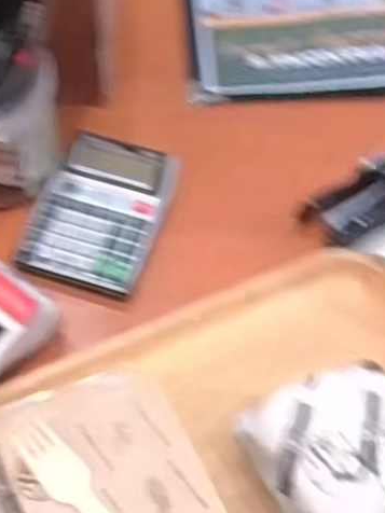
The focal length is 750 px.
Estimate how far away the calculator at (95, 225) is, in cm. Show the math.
Edges: (126, 142), (71, 285)
Real span ~ 12.1 cm
Span in the image = sqrt((126 - 71)**2 + (285 - 142)**2) = 153 px
Distance from the camera = focal length * real span / span in the image = 750 * 12.1 / 153 = 59.3 cm
